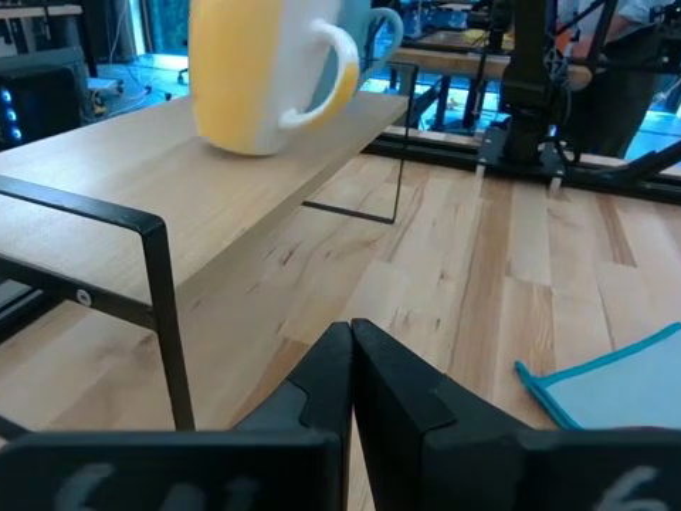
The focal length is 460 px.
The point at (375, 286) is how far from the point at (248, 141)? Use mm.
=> I get 210 millimetres.
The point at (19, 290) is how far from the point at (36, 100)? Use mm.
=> I get 3292 millimetres.
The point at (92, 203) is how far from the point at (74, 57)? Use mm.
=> I get 3972 millimetres.
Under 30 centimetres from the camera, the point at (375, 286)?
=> no
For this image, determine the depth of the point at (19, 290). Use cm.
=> 37.0 centimetres, roughly.
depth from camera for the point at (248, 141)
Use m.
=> Estimated at 0.293 metres.
